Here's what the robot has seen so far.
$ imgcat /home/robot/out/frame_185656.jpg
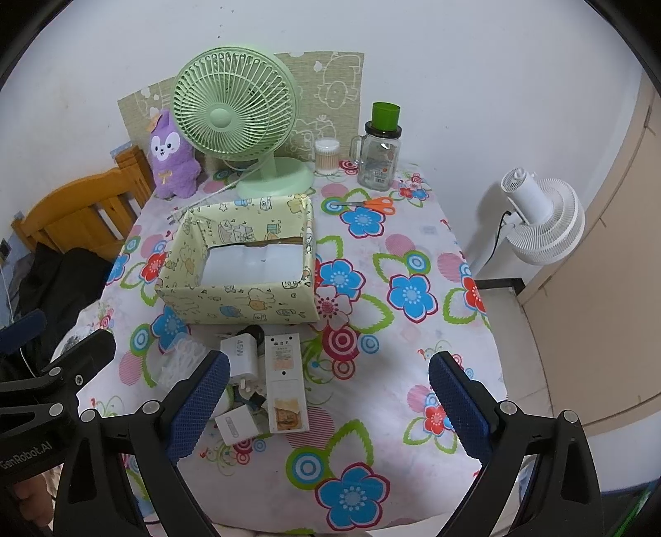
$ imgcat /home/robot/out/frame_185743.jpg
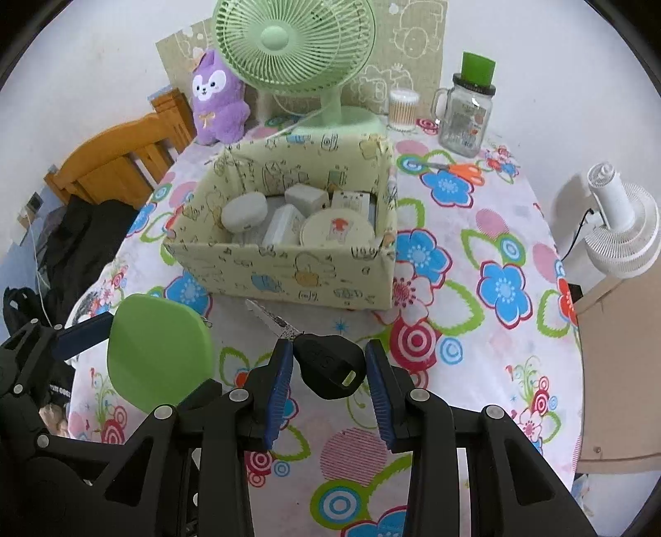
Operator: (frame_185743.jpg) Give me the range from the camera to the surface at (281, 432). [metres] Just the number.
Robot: 0.197
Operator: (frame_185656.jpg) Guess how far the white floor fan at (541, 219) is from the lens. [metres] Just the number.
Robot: 0.493
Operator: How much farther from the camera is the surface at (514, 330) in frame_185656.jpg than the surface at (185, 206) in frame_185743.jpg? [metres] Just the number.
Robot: 0.867
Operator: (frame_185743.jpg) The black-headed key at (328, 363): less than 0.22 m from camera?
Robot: Yes.
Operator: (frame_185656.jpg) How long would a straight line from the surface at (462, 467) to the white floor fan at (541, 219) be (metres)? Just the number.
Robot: 0.635
